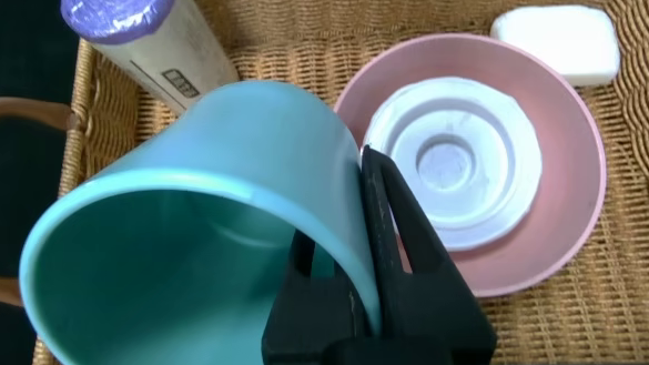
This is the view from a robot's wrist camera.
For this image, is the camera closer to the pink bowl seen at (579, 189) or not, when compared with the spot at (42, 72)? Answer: yes
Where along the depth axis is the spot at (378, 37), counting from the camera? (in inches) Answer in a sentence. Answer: The camera sees the spot at (378, 37) at a depth of 11.8 inches.
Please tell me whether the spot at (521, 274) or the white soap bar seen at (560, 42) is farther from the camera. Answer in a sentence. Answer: Comparing how far the spot at (521, 274) and the white soap bar seen at (560, 42) are from the camera, the farther is the white soap bar seen at (560, 42).
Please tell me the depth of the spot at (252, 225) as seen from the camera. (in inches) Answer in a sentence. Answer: In camera coordinates, the spot at (252, 225) has a depth of 5.9 inches.
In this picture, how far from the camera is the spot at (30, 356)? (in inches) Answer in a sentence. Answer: The image puts the spot at (30, 356) at a depth of 10.3 inches.
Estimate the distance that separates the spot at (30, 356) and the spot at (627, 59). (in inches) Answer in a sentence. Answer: The Euclidean distance from the spot at (30, 356) to the spot at (627, 59) measures 19.3 inches.
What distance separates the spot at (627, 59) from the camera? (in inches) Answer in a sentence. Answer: The camera's distance to the spot at (627, 59) comes out to 10.3 inches.
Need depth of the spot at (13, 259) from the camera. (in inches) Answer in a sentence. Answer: Along the camera's viewing axis, the spot at (13, 259) is 11.0 inches out.
